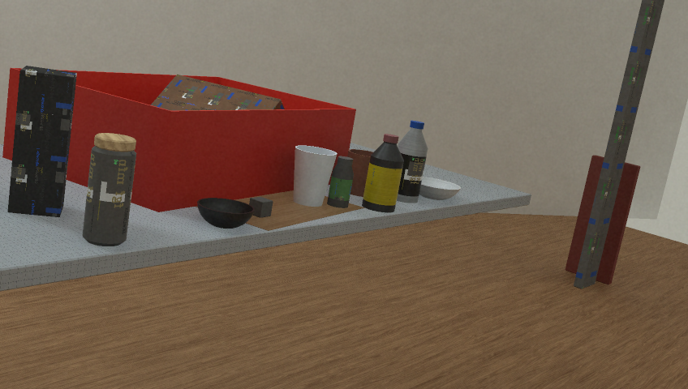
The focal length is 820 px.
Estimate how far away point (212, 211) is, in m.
1.301
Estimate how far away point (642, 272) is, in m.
4.475
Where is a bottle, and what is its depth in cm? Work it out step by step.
Pixel: (413, 163)
Endpoints: (412, 203), (413, 121)
Size in the image = sqrt((413 - 412)**2 + (203 - 121)**2) = 82 px
Real size ~ 17.6 cm
Depth = focal length * real size / size in the image = 820 * 17.6 / 82 = 176.0 cm
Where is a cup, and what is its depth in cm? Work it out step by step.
Pixel: (311, 174)
Endpoints: (294, 174), (329, 177)
Size in the image = sqrt((329 - 294)**2 + (177 - 174)**2) = 35 px
Real size ~ 6.7 cm
Depth = focal length * real size / size in the image = 820 * 6.7 / 35 = 157.0 cm
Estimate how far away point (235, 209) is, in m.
1.384
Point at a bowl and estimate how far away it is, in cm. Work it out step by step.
Pixel: (222, 217)
Endpoints: (199, 213), (253, 213)
Size in the image = 253 - 199 = 54 px
Real size ~ 8.5 cm
Depth = focal length * real size / size in the image = 820 * 8.5 / 54 = 129.1 cm
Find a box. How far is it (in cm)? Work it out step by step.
Pixel: (41, 141)
Endpoints: (34, 214), (48, 69)
Size in the image = sqrt((48 - 34)**2 + (214 - 69)**2) = 146 px
Real size ~ 21.7 cm
Depth = focal length * real size / size in the image = 820 * 21.7 / 146 = 121.9 cm
